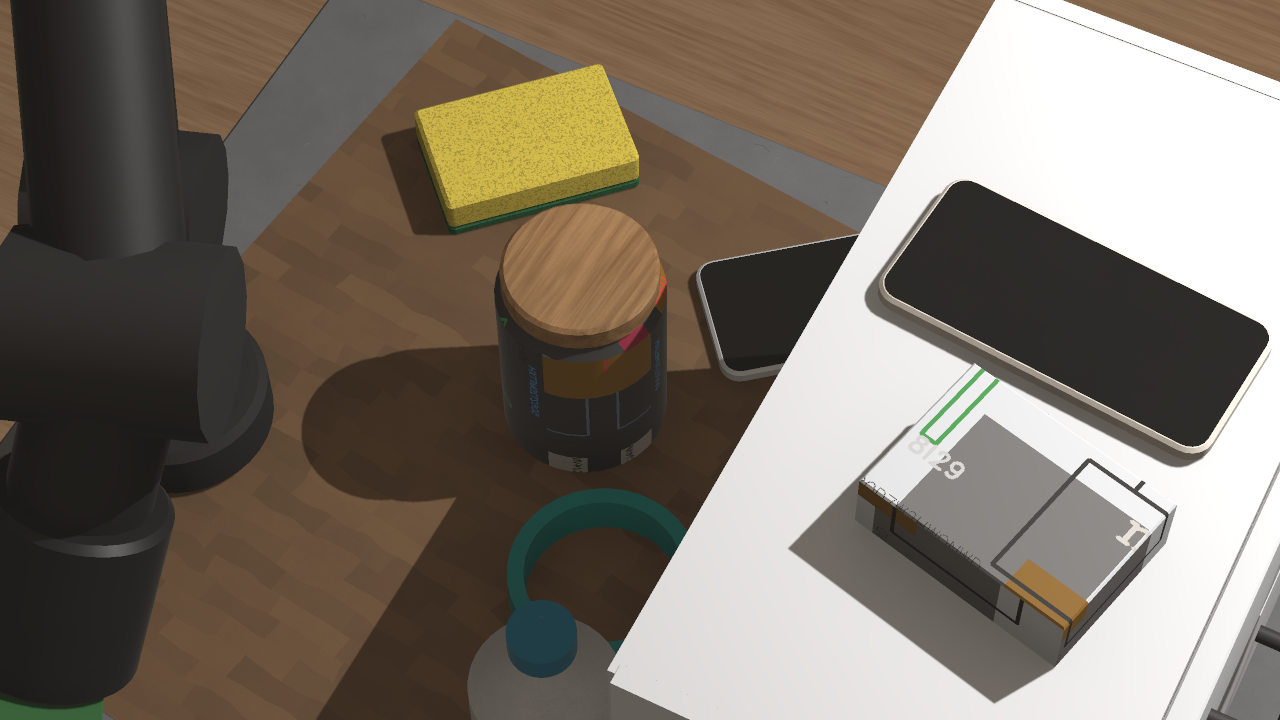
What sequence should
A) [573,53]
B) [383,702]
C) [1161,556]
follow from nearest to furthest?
[1161,556] < [383,702] < [573,53]

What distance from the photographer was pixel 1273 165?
1.179 meters

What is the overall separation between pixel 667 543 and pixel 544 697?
0.195 meters

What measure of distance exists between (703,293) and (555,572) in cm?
17.5

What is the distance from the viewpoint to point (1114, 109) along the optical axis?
3.921ft

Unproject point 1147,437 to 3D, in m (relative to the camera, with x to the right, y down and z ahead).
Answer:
(0.194, 0.030, 1.103)

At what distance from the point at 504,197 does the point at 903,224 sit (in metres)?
0.381

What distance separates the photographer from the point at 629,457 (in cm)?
142.9

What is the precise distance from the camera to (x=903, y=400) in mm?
1118

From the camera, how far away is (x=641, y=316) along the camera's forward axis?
52.84 inches

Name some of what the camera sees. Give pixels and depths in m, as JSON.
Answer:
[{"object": "box", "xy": [1014, 513], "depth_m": 1.055}, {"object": "sponge", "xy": [526, 148], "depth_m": 1.513}]

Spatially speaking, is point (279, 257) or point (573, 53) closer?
point (279, 257)

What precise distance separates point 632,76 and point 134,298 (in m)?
1.628

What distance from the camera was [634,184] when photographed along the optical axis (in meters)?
1.527

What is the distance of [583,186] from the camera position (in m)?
1.514

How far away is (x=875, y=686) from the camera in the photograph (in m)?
1.051

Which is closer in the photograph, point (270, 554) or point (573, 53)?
point (270, 554)

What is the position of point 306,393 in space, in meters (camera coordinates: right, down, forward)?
(-0.169, 0.017, 1.461)
